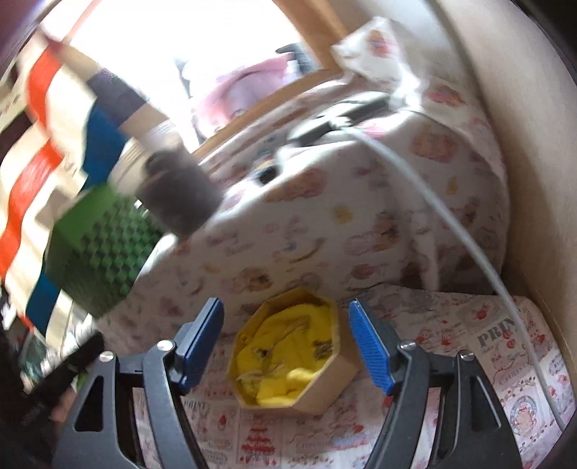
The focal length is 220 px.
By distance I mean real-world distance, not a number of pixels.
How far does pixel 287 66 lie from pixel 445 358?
0.397m

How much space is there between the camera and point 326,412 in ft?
0.447

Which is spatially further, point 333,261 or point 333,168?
point 333,261

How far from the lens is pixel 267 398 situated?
147 mm

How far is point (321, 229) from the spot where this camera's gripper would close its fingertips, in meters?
0.068

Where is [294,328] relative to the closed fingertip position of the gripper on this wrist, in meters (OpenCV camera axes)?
(0.006, 0.047, 0.076)

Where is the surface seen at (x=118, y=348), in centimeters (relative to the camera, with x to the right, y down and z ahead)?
(-40.5, 25.2, 36.8)

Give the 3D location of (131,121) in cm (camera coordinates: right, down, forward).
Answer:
(-14.4, -11.2, 14.2)

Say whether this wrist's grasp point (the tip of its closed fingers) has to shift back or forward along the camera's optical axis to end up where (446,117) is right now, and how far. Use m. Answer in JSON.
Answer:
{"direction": "back", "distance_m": 0.025}

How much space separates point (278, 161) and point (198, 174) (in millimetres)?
81

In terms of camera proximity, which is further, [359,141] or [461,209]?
[461,209]

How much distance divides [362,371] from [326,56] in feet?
1.161

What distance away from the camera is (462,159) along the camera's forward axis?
129 mm

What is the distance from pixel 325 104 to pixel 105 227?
0.306 m

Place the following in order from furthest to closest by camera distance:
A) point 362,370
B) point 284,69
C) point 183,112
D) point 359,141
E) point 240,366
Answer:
point 183,112 > point 284,69 > point 240,366 > point 362,370 > point 359,141

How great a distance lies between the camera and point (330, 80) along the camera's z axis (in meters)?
0.217

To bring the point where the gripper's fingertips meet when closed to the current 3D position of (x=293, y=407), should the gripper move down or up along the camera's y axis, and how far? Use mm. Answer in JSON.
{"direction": "down", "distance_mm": 74}

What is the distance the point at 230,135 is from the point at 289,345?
0.268 metres

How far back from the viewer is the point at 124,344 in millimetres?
344

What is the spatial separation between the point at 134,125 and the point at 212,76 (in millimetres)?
186

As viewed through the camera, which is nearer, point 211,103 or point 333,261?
point 333,261

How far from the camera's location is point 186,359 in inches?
2.58

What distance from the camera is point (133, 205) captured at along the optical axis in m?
0.271

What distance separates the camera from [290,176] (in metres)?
0.153

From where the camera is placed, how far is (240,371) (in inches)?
7.47

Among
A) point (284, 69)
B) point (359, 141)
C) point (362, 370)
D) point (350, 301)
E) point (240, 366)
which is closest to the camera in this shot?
point (359, 141)

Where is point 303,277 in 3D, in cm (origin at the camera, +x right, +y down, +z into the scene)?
(1.6, 3.3, 21.3)
